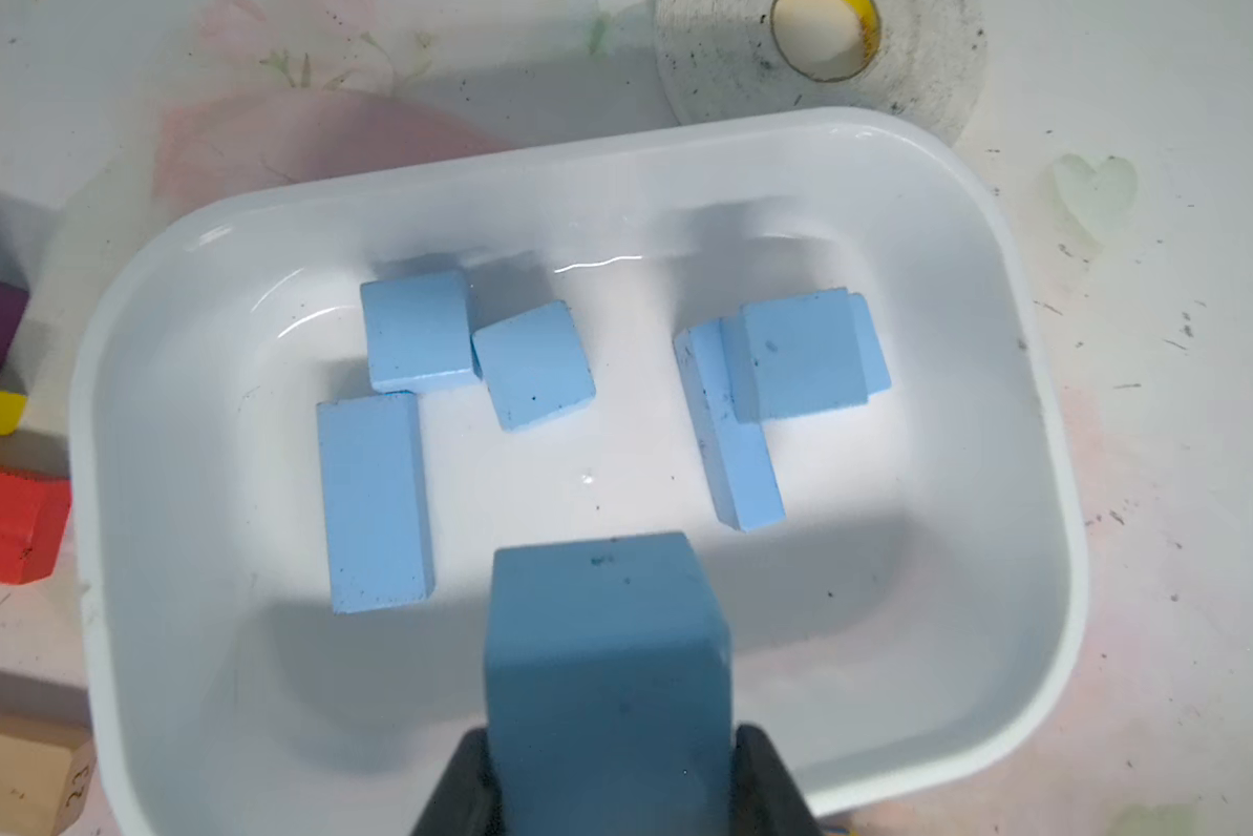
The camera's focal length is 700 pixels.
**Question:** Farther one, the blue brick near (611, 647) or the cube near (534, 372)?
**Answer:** cube

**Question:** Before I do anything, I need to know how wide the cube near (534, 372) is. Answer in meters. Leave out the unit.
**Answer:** 0.030

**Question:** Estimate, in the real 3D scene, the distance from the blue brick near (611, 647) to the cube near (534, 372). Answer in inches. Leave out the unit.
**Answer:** 5.1

